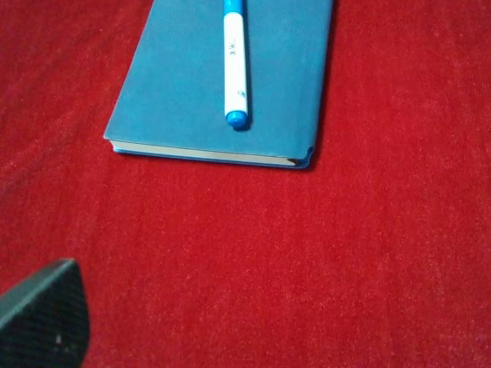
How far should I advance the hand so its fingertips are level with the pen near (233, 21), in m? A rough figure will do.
Approximately 0.33 meters

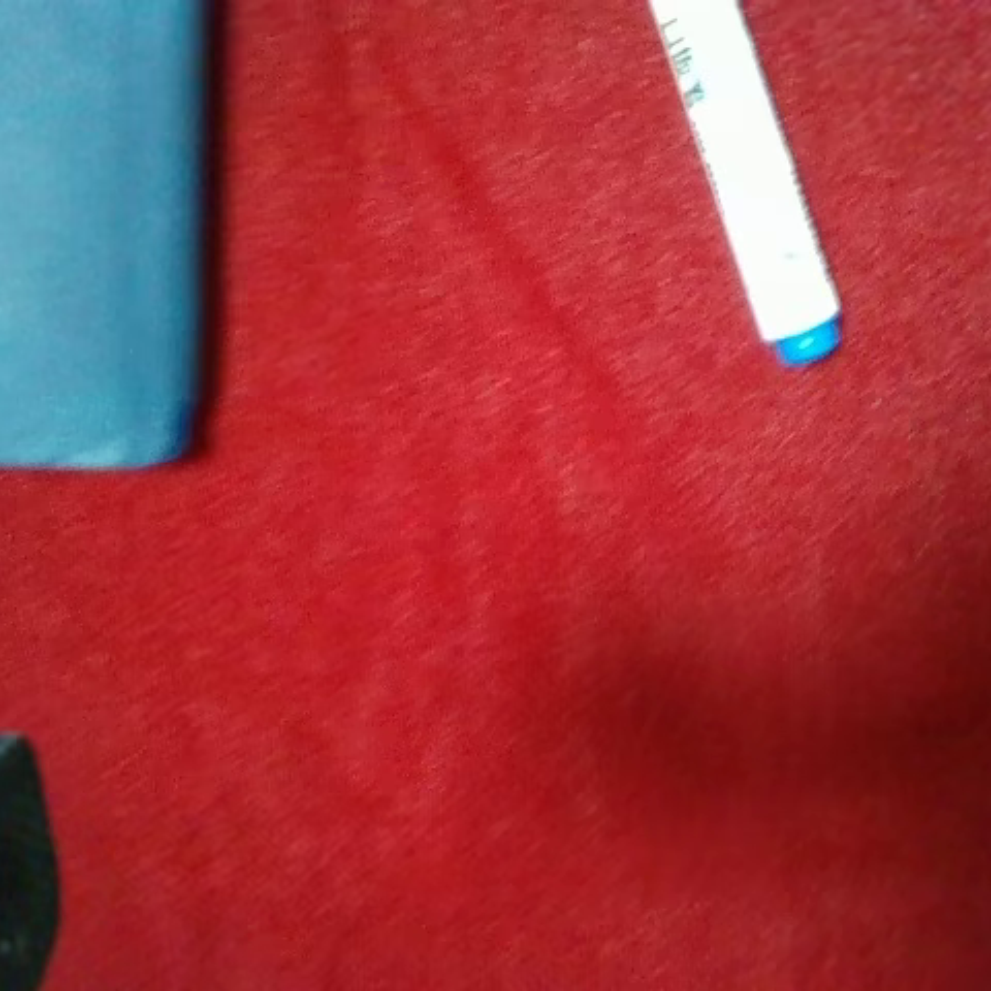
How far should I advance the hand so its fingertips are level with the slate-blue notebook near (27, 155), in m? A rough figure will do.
Approximately 0.14 meters

